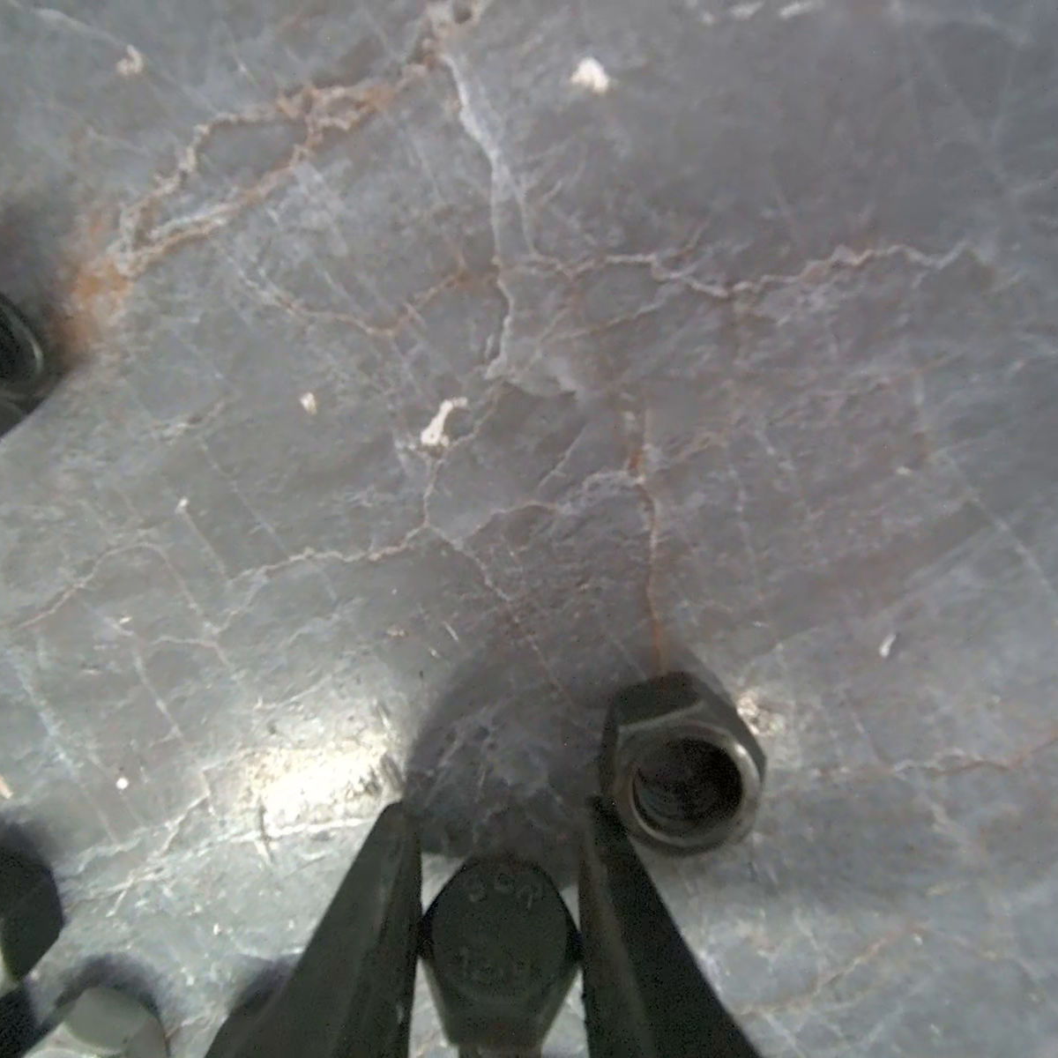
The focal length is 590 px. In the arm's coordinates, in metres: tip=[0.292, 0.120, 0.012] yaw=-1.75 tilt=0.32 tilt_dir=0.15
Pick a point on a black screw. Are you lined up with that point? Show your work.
Black screw: pixel (498, 944)
Going straight down, the gripper lands at: (493, 845)
Gap right in the image ~ 0.002 m
Gap up in the image ~ -0.009 m
Image right, in the arm's axes = (cos(yaw), sin(yaw)) = (cos(-1.75), sin(-1.75)) = (-0.178, -0.984)
Image up, in the arm's axes = (-sin(yaw), cos(yaw)) = (0.984, -0.178)
Move = gap right * image right + gap up * image up = 0.002 * (-0.178, -0.984) + (-0.009) * (0.984, -0.178) = (-0.009, 0.000) m
Target = tip + move = (0.292, 0.120) + (-0.009, 0.000) = (0.283, 0.120) m
Distance to move = sqrt((-0.009)**2 + 0.000**2) = 0.009 m
Lined up (within 0.02 m)? 0.009 < 0.02, so yes
